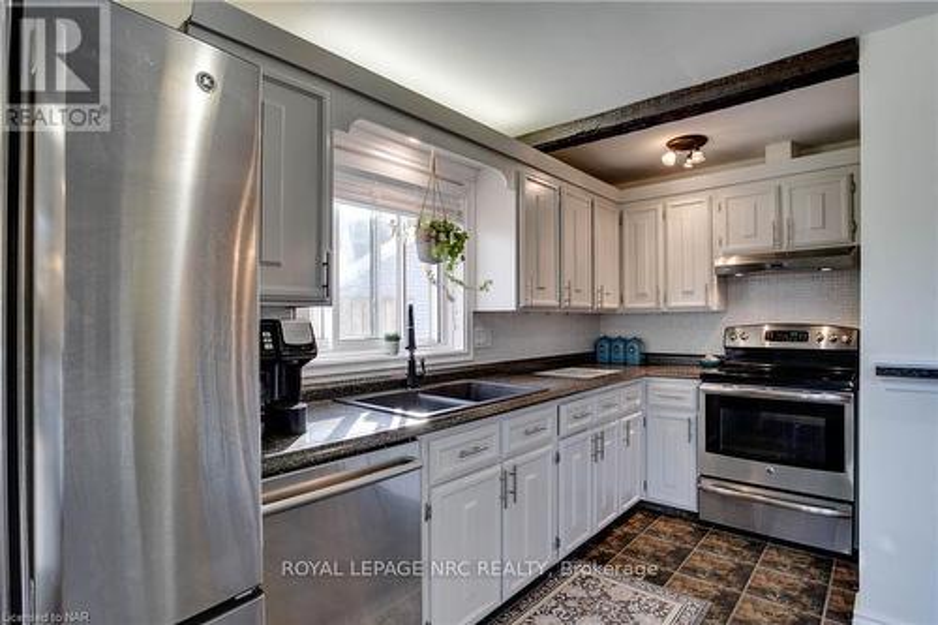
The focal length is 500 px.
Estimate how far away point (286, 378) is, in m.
1.555
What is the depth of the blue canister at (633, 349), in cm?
391.8
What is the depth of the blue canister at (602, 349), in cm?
404.7
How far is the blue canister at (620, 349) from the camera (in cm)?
397.7
